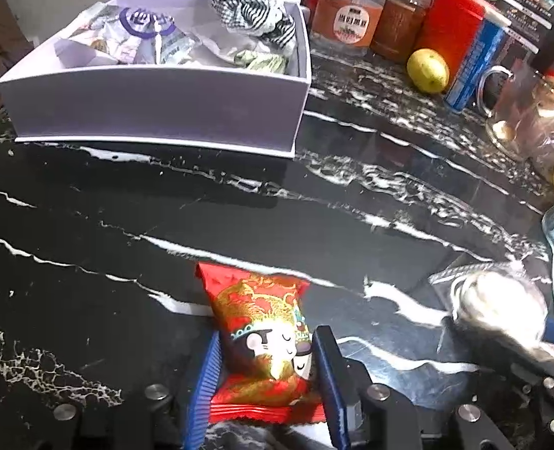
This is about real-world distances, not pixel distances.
How far do you reckon pixel (500, 200) is from pixel (196, 231)? -> 266 mm
How far do you reckon pixel (125, 77) is from pixel (188, 6)? -> 219 mm
How far do you reckon pixel (158, 56) is from pixel (352, 54)? -> 253 mm
